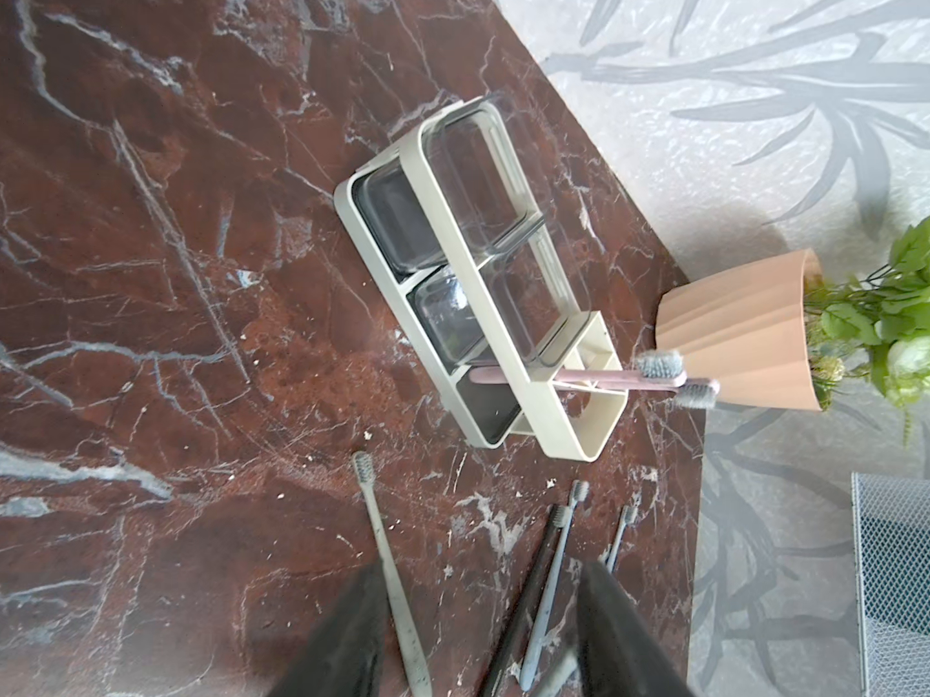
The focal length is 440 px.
Question: Estimate how much forward motion is left before the fingertips come level with the cream-white frame toothbrush holder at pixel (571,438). (Unit: meters)
Answer: 0.166

Question: is the cream-white frame toothbrush holder on the gripper's right side
Answer: Yes.

Question: Should the jaws be shifted right to match up with the grey toothbrush at pixel (580,489)?
Answer: Yes.

Question: What forward advance puts the fingertips level with the grey toothbrush at pixel (580,489) (meters)?
Answer: 0.281

